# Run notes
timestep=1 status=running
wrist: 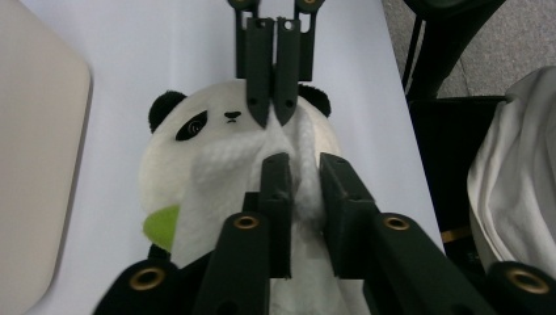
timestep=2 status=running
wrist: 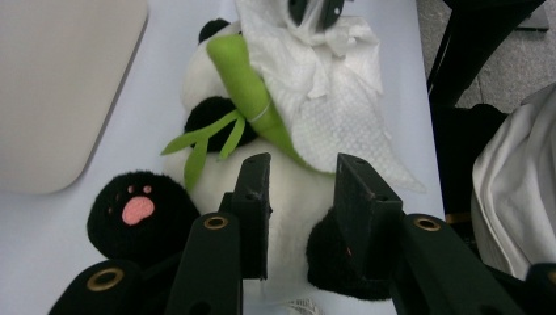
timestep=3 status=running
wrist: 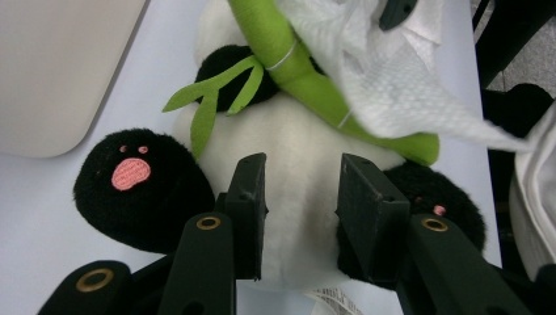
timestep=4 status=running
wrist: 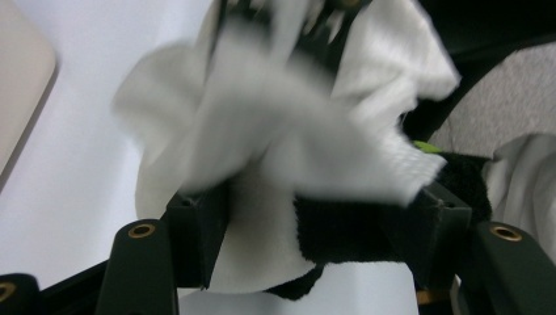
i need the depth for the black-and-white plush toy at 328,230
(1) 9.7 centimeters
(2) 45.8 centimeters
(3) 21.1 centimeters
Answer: 1
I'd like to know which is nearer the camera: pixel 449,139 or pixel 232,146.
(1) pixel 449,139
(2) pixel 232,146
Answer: 2
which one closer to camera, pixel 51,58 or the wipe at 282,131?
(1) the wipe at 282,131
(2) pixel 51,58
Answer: 1
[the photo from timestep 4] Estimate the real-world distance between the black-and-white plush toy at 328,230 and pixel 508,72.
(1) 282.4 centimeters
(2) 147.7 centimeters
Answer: 2
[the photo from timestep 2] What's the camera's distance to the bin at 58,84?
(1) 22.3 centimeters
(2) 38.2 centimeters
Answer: 1
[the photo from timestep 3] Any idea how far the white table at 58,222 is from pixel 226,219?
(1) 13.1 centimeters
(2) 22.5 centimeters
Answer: 2
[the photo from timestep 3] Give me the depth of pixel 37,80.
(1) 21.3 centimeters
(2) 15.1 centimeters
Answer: 1
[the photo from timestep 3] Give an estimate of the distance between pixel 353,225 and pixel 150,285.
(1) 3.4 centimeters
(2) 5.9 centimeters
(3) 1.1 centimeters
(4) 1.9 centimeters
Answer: 2
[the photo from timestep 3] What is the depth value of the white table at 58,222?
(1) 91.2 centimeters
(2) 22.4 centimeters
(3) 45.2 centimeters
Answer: 2
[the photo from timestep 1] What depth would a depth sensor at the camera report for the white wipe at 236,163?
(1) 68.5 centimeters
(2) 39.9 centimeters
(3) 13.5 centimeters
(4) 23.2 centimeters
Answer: 3
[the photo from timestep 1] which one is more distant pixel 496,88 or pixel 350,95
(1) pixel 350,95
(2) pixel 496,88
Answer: 2
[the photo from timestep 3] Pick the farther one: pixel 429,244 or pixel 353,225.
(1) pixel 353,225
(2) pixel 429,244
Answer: 1
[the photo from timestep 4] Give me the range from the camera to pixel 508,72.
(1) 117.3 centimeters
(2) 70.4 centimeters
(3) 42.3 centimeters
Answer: 1
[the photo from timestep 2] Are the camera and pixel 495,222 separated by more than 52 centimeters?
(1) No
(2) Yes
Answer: 1
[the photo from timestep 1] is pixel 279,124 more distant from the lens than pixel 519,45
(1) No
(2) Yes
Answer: 1
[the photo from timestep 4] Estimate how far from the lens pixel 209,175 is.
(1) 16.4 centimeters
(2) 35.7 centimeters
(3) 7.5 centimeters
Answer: 3
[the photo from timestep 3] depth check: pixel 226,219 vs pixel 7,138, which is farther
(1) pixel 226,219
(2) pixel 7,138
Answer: 2
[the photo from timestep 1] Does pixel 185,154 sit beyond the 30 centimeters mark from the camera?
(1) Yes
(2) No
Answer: 2
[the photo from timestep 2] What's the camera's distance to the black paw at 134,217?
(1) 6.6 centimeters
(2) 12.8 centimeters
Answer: 2
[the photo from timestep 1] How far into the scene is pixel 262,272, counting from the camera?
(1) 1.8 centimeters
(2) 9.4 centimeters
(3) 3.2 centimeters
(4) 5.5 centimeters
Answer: 4
